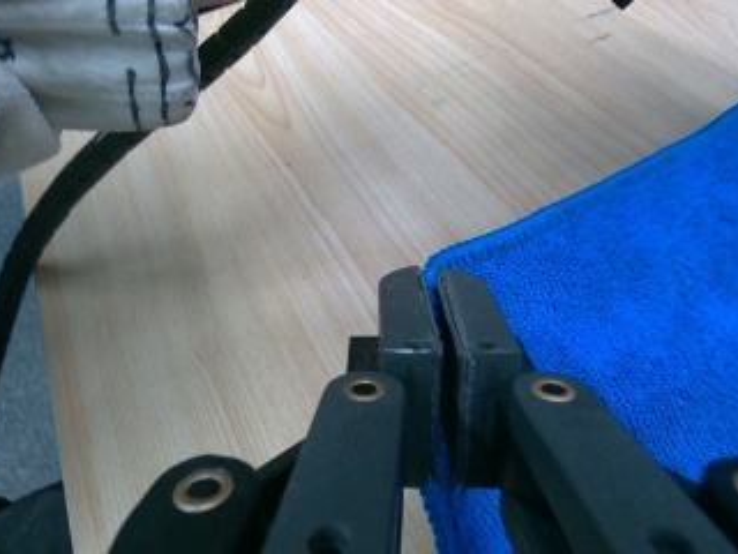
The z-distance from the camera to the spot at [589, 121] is 22.9 cm.
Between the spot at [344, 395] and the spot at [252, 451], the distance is 10.5 cm.
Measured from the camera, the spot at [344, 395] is 6.9 cm away.
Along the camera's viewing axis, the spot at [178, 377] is 17.9 cm out.
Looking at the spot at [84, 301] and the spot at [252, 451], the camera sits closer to the spot at [252, 451].
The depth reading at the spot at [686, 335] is 16.4 cm.
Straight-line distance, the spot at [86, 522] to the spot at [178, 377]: 5.0 cm.
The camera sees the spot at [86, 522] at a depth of 15.4 cm.
